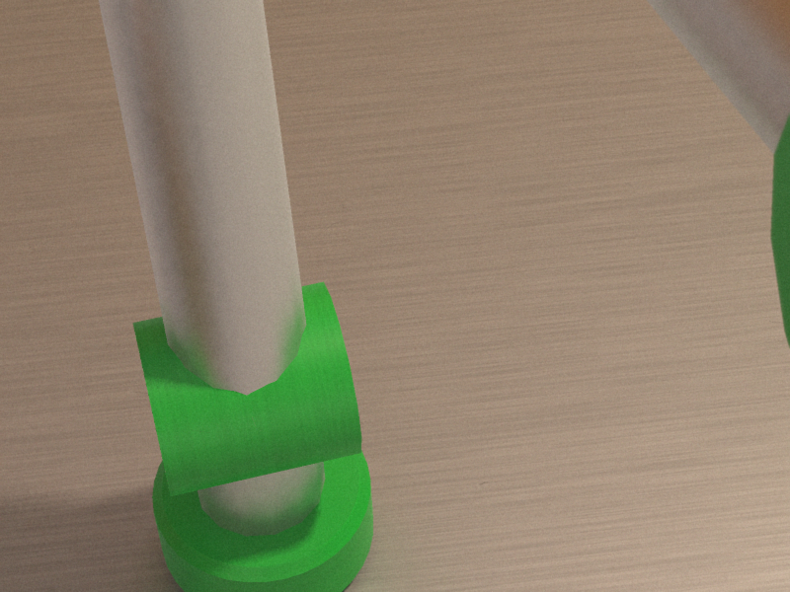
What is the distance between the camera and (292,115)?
867 mm

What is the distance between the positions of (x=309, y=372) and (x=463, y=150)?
0.830ft

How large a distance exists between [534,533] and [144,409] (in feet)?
0.55

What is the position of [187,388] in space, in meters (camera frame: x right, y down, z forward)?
(-0.068, 0.030, 0.616)

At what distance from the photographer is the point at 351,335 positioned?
78.1 cm

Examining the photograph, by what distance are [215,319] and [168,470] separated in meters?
0.06

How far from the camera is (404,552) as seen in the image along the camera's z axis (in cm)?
71.2

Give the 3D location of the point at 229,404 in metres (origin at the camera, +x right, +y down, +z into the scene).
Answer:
(-0.055, 0.036, 0.617)

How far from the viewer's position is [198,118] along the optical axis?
0.55 meters

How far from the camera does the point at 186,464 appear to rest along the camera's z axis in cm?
62.2

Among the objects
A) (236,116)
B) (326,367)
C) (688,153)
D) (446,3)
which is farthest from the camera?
(446,3)

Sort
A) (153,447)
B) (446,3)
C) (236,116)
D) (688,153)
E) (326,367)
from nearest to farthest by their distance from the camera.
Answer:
(236,116) < (326,367) < (153,447) < (688,153) < (446,3)

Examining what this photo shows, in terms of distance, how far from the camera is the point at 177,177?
0.56 meters

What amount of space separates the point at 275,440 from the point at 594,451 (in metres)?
0.17

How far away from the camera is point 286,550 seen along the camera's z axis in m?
0.67

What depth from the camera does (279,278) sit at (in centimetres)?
59.7

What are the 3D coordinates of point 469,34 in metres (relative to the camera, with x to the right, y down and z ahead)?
(0.036, -0.126, 0.900)

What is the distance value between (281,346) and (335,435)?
1.52 inches

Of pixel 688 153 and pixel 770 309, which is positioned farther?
pixel 688 153

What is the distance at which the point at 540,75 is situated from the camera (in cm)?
88.0

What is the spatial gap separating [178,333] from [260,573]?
0.11m

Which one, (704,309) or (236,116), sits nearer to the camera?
(236,116)
